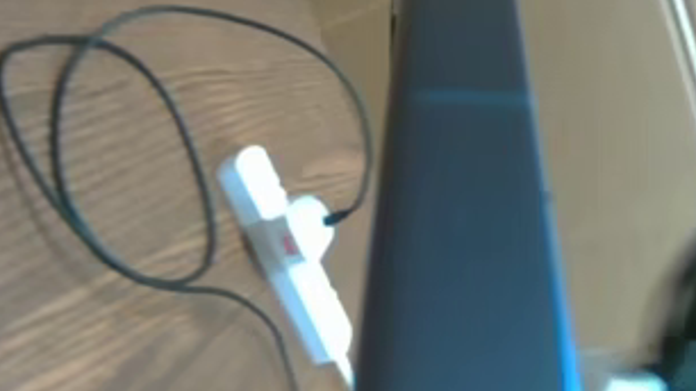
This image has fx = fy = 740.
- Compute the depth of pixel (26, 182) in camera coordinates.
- 43.7 centimetres
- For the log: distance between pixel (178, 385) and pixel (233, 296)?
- 11.1 centimetres
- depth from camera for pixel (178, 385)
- 49.6 centimetres
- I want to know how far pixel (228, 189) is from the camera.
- 63.6 centimetres
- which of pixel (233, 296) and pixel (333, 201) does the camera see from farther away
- pixel (333, 201)
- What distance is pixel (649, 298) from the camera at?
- 96.1 centimetres
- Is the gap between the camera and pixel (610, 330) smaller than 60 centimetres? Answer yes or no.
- no
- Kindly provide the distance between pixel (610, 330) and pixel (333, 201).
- 43.4 centimetres
